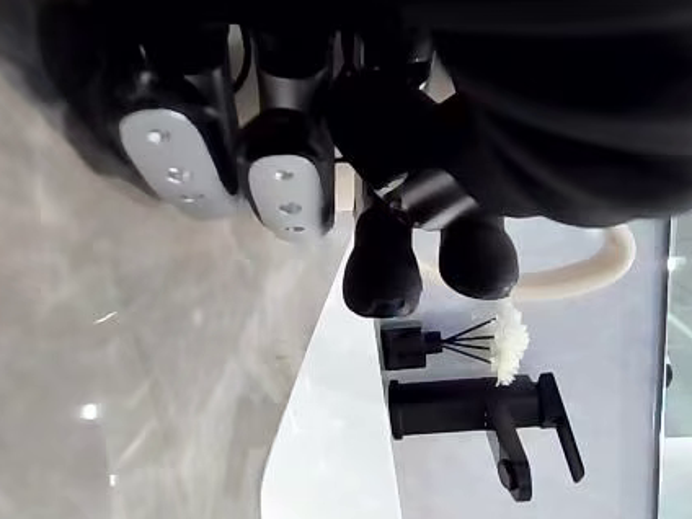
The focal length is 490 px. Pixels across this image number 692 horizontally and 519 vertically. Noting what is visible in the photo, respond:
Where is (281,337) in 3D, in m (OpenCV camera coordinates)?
(-0.027, 0.033, 0.208)

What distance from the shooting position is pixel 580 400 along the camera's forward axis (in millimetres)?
551

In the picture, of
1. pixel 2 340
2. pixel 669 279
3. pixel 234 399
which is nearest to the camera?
pixel 2 340

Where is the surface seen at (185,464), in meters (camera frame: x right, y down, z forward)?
(-0.046, 0.059, 0.145)

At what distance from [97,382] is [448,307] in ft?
1.47

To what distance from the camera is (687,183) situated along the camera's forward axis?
0.06 meters

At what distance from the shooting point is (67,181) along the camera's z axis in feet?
0.30

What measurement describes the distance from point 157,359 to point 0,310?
5.0cm

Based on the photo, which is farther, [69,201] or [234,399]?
[234,399]

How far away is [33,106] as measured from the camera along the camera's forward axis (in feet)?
0.27

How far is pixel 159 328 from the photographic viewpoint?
12.4cm

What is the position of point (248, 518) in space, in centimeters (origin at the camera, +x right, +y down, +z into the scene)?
(-2.8, 7.7, 14.9)

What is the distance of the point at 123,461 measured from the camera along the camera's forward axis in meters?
0.12

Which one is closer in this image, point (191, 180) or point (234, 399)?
point (191, 180)

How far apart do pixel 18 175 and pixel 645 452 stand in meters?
0.67

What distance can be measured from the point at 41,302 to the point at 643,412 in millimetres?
624

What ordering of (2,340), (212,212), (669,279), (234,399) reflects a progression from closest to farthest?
(2,340), (212,212), (234,399), (669,279)

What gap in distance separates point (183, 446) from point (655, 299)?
0.52 meters

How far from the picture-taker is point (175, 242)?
12.6cm

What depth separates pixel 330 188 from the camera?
100 millimetres

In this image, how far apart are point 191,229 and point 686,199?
112 millimetres

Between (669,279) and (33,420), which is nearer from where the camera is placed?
(33,420)

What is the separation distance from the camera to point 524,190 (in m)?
0.07
